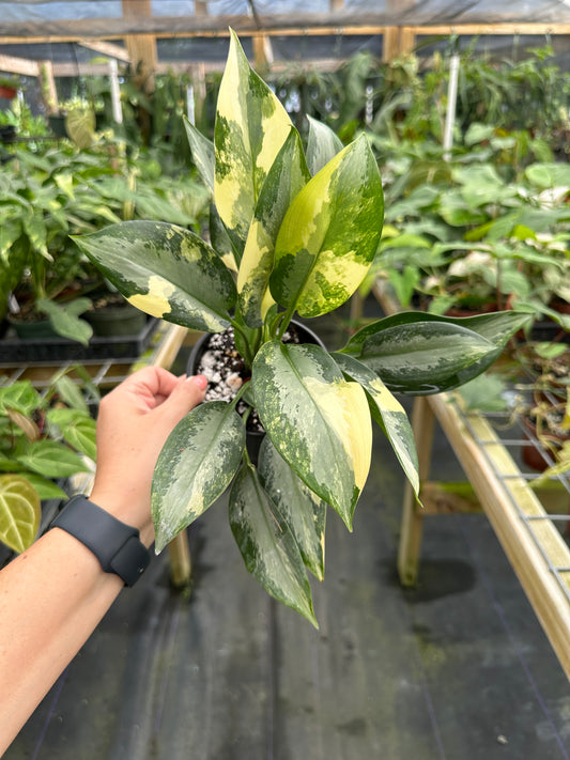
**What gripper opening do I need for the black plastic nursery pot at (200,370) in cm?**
9.4 centimetres

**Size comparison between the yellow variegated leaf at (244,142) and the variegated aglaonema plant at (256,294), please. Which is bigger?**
the variegated aglaonema plant

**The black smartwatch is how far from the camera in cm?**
43.8 centimetres

